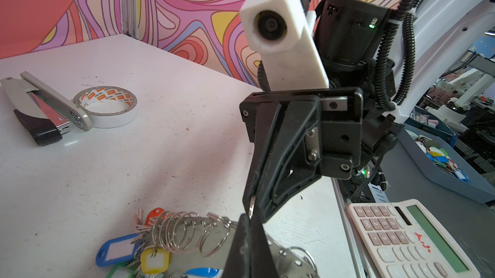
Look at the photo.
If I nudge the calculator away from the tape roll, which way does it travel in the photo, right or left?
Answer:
Right
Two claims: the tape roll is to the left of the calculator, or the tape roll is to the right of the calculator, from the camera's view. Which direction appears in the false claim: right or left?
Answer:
Right
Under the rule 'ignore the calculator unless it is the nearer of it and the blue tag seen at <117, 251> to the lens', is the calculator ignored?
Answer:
Yes
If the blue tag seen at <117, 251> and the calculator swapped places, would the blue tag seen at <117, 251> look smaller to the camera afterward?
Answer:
Yes
